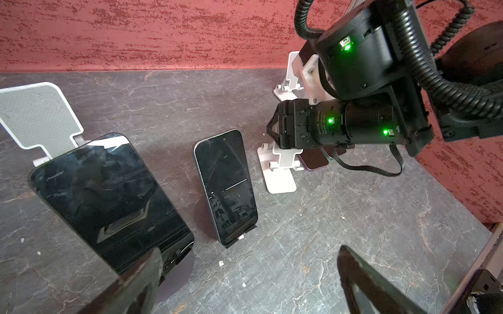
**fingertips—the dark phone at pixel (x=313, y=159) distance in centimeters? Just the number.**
37.2

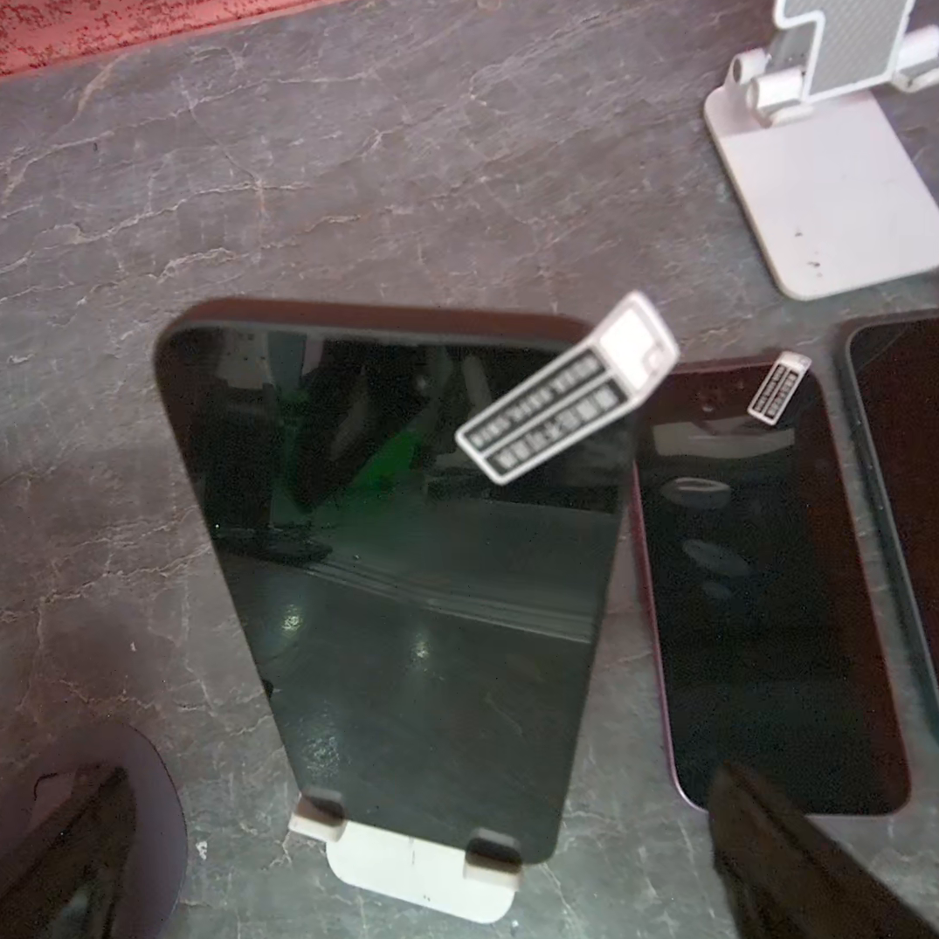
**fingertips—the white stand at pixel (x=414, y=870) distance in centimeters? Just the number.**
13.0

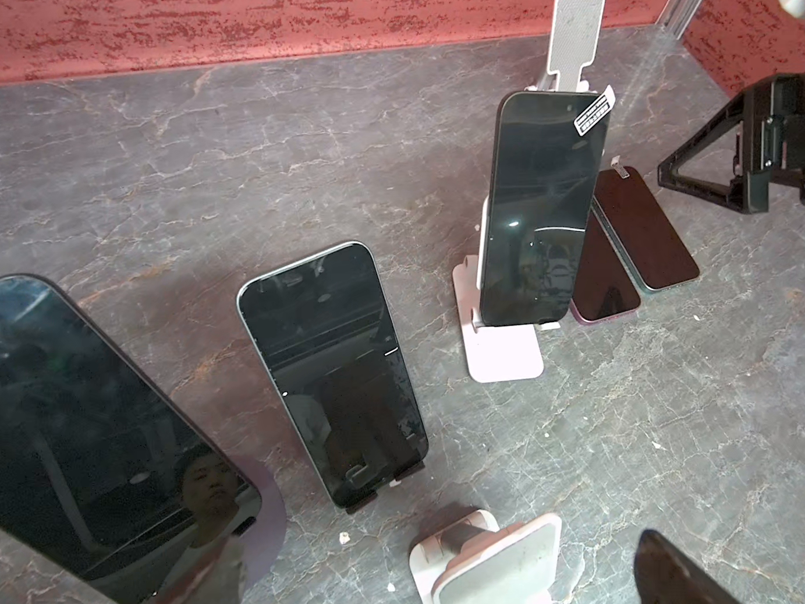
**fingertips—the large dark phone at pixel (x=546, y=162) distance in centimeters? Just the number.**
22.3

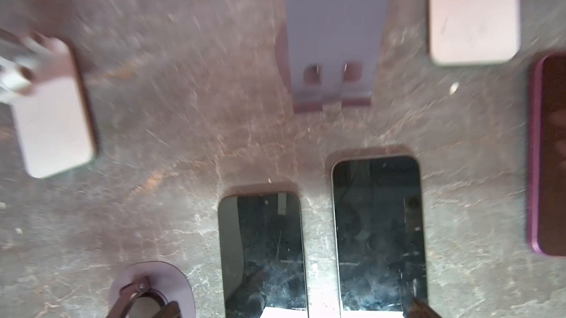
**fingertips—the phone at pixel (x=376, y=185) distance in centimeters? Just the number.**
12.1

